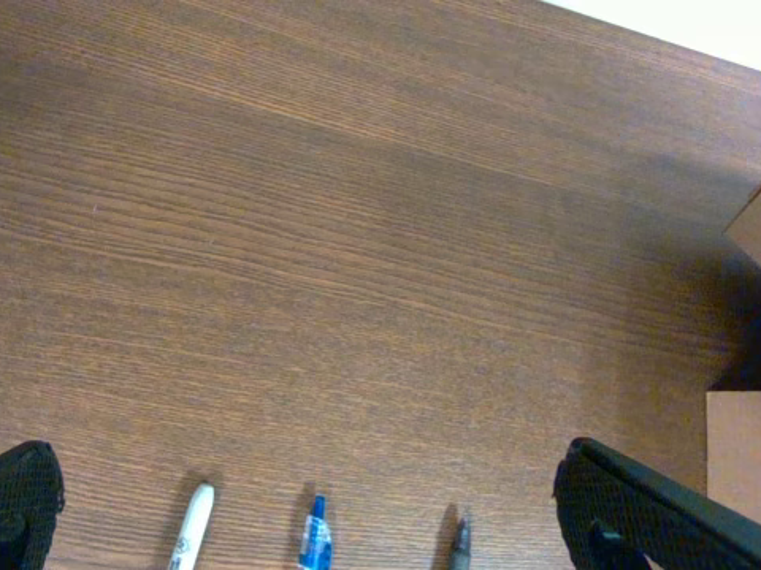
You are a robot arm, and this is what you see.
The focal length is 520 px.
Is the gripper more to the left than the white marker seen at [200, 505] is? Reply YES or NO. NO.
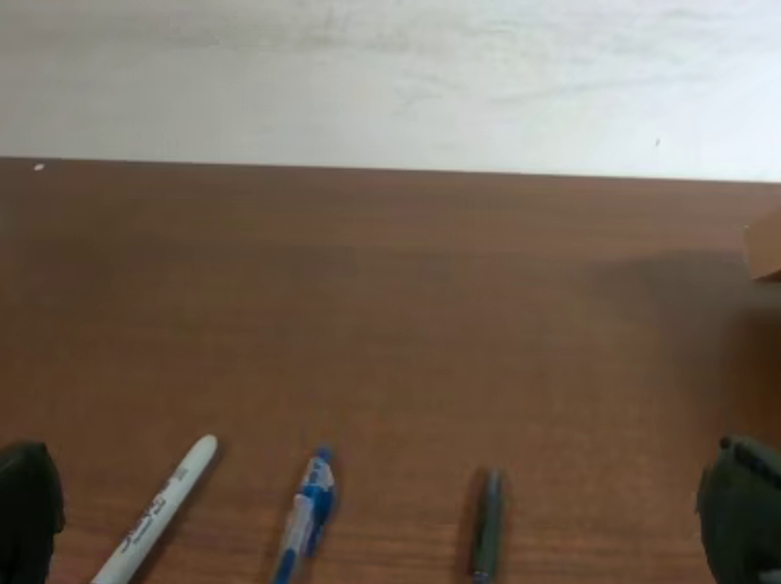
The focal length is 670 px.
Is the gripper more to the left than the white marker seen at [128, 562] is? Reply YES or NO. NO.
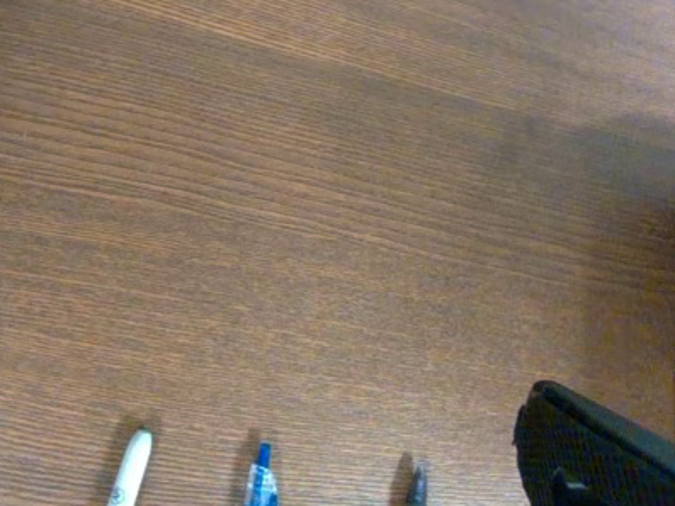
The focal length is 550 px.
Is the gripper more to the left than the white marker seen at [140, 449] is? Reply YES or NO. NO.
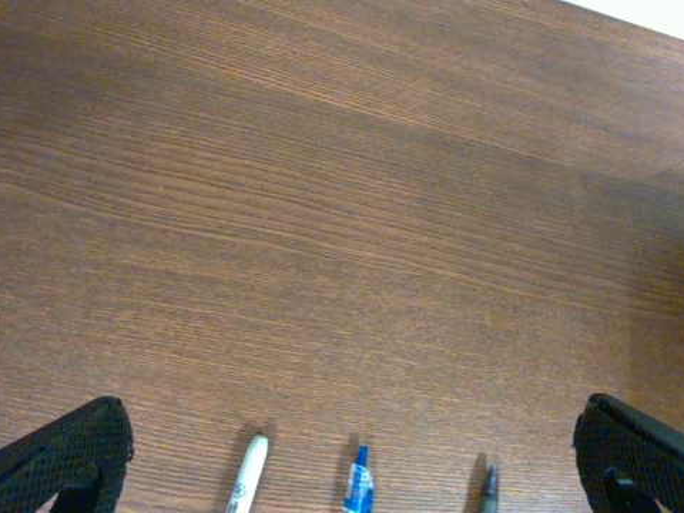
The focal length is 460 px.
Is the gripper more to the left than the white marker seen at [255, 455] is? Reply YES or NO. NO.
